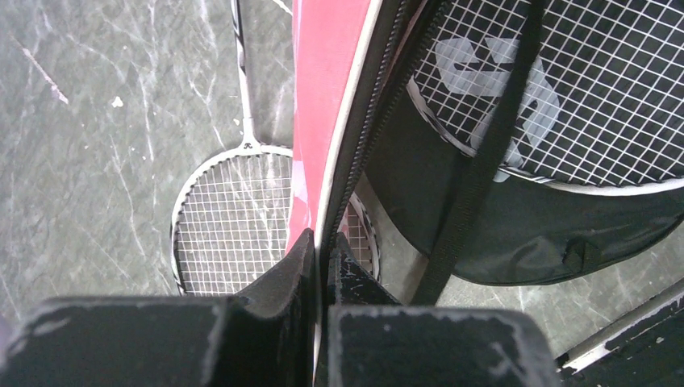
Which is the far one, the point at (116,246) or the point at (265,27)? Reply in plain English.

Probably the point at (116,246).

Say which is more distant from the camera: the point at (471,146) or the point at (89,191). Reply in plain English.

I think the point at (89,191).

Looking at this photo, what's the depth of the point at (568,93)? In centimetres, please. A rough figure will do. Reply in plain English.

It's about 24 cm away.

What depth would a depth sensor at the camera report for the point at (274,212)? In centimetres, please. A rough figure will do. Reply in plain English.

It's roughly 31 cm from the lens.

How far does the point at (479,109) lie from the point of view of this shot? In centimetres, please. A rough figure will do. Reply in plain English.

It's about 25 cm away.

I need the actual distance from the point at (479,109) to the point at (568,93), not the on-screen one. In centimetres, please. A rough figure will do. Reply in plain English.

Approximately 6 cm.

